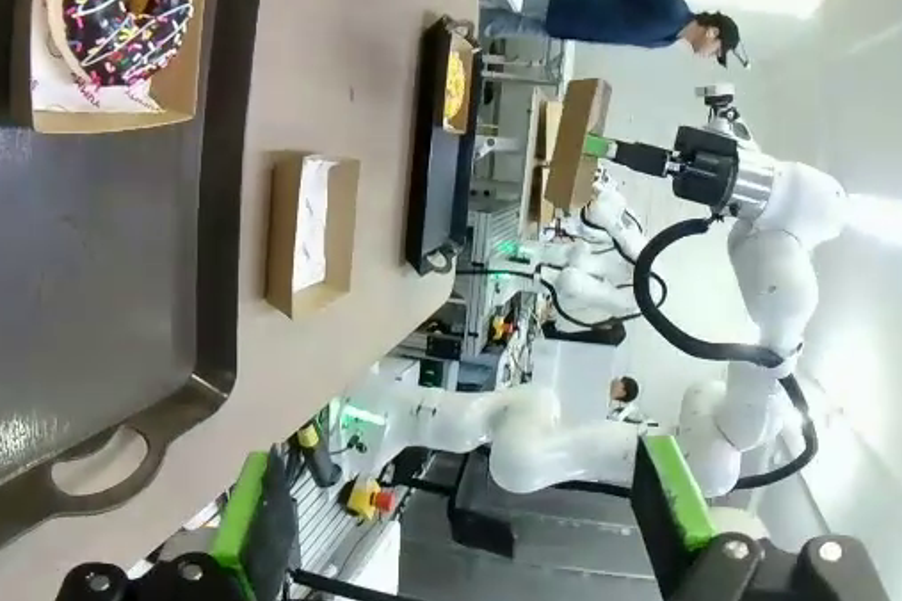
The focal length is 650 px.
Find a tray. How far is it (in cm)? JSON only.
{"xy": [442, 152], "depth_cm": 99.9}
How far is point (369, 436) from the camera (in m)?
1.163
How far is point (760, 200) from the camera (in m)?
0.715
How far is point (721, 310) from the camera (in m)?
4.289
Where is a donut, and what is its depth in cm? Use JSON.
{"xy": [121, 9], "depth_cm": 26.5}
